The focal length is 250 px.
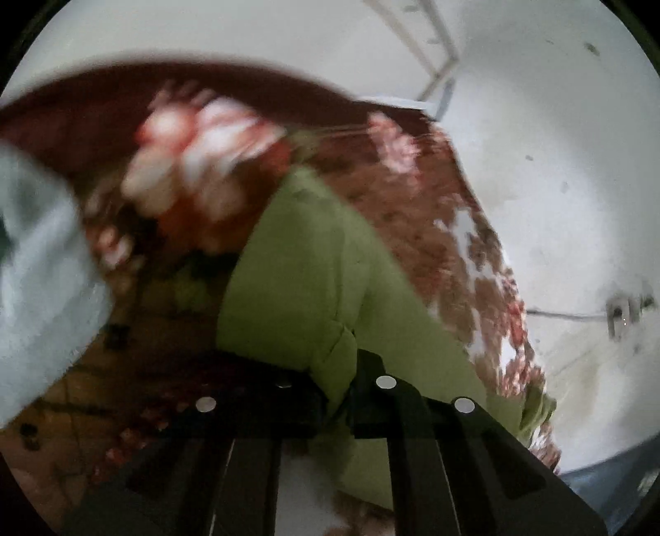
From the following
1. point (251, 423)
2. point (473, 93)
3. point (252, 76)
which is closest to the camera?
point (251, 423)

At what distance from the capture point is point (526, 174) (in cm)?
53.3

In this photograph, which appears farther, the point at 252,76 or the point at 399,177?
the point at 399,177

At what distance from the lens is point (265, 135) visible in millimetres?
169

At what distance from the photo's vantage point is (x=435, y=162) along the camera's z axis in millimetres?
483

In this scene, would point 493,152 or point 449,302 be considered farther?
point 493,152

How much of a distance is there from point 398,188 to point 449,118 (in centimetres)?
51.4

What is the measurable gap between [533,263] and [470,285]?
392mm

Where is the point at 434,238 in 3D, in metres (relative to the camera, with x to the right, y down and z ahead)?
(0.152, -0.051, 0.363)

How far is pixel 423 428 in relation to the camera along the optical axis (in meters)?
0.06

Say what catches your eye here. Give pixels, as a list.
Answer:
- green garment [313, 263]

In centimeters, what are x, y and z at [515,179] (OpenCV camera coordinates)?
(52.4, -26.8, 55.7)

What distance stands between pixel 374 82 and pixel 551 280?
75.2 centimetres

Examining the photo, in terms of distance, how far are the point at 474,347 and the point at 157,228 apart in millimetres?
461

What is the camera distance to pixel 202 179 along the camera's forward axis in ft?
0.42

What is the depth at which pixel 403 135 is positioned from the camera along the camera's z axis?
0.39 m

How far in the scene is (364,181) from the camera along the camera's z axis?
254mm

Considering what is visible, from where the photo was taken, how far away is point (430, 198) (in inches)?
15.97
